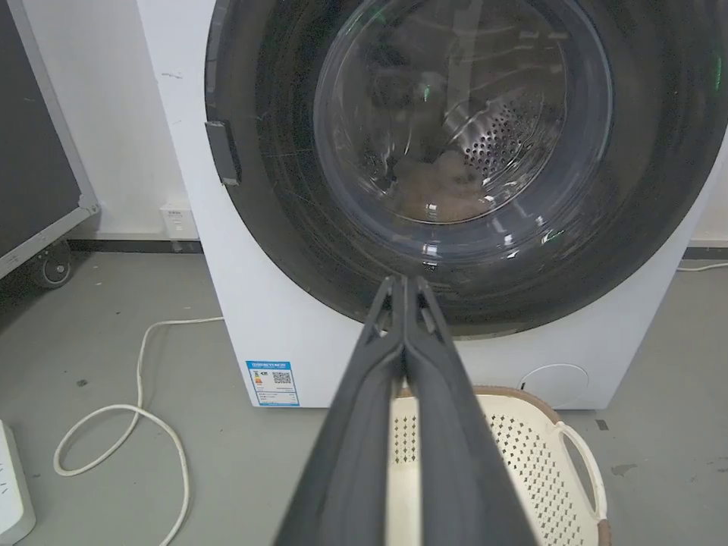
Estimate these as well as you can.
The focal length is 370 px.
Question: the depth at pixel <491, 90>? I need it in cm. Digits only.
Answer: 37.4

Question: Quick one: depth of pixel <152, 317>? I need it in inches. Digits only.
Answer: 36.8

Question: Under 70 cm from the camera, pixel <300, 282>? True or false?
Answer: true

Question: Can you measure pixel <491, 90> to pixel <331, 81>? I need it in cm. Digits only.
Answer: 16.8

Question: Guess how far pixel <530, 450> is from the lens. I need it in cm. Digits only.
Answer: 50.4

